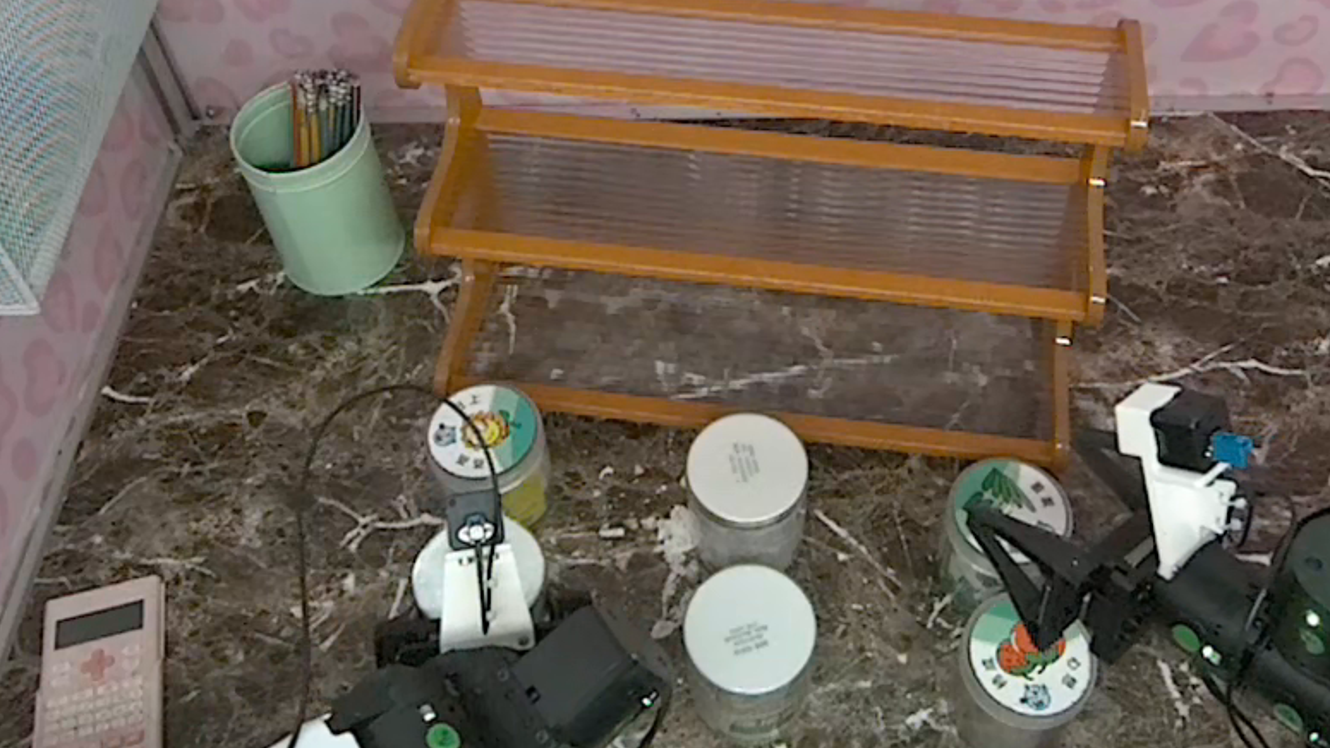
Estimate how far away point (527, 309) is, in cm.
109.1
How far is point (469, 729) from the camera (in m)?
0.602
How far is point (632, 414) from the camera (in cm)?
100.3
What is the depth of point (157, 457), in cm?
100.6
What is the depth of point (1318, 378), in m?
1.040
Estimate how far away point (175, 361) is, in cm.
106.0
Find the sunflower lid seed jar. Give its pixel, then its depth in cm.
(483, 438), 91.2 cm
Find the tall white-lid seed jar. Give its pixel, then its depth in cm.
(747, 476), 87.8 cm
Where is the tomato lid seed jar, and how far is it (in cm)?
(1023, 699), 78.9 cm
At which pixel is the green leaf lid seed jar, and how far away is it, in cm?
(1016, 486), 88.2 cm
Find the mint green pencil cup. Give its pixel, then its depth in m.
(337, 229), 1.048 m
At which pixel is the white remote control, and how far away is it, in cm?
(96, 697), 86.7 cm
